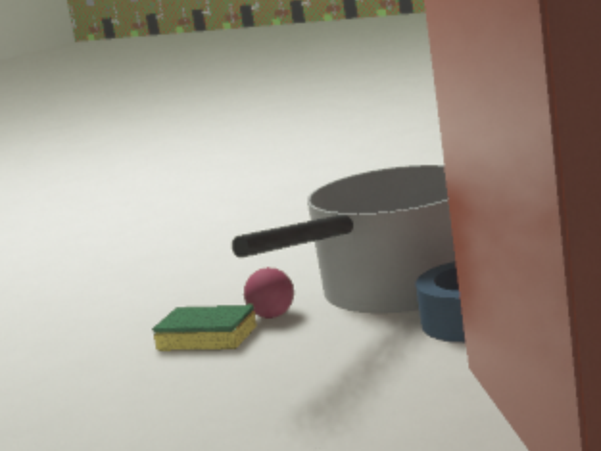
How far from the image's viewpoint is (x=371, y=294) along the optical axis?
115.2 cm

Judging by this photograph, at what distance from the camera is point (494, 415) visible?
2.922 ft

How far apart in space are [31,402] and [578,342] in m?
0.615

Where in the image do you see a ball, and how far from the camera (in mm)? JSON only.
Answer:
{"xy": [269, 292], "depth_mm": 1165}

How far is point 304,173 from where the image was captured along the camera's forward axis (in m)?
1.841

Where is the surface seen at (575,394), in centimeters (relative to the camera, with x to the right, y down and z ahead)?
(18.0, 11.1, 68.2)

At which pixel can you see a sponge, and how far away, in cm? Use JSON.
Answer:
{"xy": [204, 327], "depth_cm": 112.9}

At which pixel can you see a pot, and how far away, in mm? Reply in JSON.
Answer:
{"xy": [371, 244], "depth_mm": 1132}

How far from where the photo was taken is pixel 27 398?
109.5 centimetres

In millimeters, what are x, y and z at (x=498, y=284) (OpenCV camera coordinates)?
(156, 47, 824)

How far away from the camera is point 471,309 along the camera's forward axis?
931 millimetres

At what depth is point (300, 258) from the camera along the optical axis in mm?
1388

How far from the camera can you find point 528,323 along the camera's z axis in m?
0.758

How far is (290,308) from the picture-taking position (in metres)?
1.217
